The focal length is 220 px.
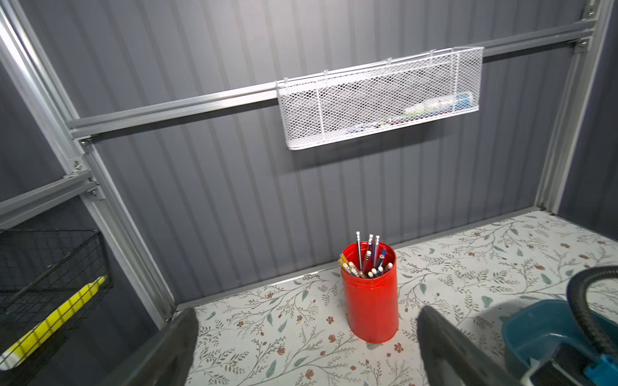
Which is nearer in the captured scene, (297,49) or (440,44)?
(297,49)

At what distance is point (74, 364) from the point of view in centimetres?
38.2

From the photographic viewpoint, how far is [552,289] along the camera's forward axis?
0.47m

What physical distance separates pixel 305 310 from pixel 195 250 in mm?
328

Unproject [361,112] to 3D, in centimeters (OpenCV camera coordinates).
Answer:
(9.8, -14.2, 42.0)

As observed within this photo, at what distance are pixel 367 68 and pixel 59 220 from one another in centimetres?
63.2

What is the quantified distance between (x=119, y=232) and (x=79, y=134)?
212 millimetres

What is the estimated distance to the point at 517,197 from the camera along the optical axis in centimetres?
71.8

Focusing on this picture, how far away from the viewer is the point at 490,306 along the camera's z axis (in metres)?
0.46

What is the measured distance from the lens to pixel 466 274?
0.53 meters

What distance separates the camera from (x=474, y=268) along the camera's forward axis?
1.786ft

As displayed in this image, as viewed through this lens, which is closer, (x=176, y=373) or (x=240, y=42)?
(x=176, y=373)

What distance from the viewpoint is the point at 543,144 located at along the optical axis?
662mm

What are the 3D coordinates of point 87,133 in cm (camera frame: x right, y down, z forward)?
(-44.3, -11.2, 43.9)

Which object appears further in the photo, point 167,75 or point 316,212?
point 316,212

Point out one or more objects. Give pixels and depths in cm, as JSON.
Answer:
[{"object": "blue tray", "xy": [537, 329], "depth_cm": 38.7}]

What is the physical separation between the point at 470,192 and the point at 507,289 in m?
0.29

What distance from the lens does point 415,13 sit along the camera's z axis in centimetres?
48.0
